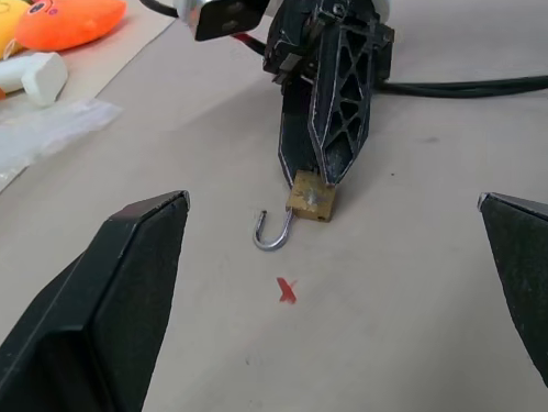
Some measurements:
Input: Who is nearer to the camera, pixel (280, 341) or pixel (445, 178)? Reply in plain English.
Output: Weighing pixel (280, 341) against pixel (445, 178) for camera distance, the nearer is pixel (280, 341).
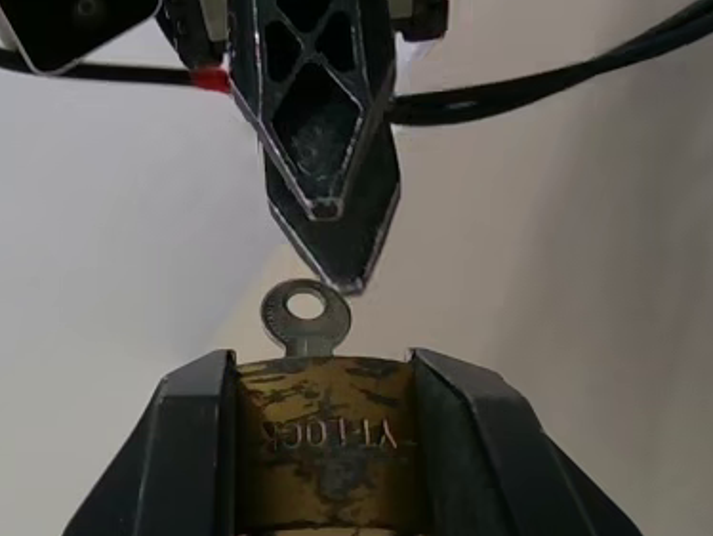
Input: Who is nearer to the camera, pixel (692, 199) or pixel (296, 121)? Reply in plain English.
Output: Weighing pixel (692, 199) against pixel (296, 121) for camera distance, the nearer is pixel (296, 121).
